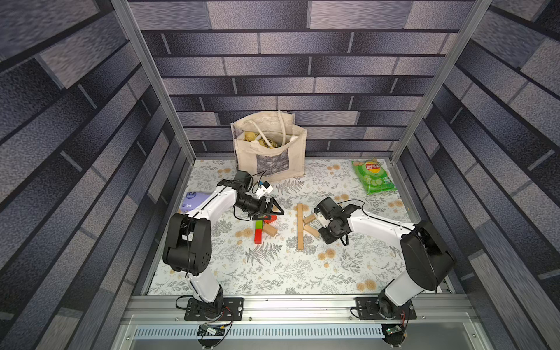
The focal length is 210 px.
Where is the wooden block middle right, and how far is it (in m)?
(300, 235), 0.930 m
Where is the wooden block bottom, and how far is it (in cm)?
(299, 224), 96.6 cm
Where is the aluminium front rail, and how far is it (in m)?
(316, 309), 0.770 m
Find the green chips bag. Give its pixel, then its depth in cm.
(371, 174), 107.9 cm
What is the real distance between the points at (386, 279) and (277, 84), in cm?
92.3
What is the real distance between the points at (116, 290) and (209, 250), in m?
0.471
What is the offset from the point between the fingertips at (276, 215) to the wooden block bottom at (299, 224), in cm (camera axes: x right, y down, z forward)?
10.2, 6.0, 12.0
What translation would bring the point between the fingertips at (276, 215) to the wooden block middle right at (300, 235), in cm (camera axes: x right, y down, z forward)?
10.3, 10.1, 8.4
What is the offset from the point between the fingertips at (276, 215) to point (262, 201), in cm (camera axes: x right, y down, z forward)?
-5.3, -6.5, -6.9
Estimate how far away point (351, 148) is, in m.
1.239
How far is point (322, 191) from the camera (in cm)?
109.0
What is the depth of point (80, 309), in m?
0.580
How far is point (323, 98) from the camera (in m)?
0.999
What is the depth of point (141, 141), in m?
0.833
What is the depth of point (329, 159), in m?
1.244
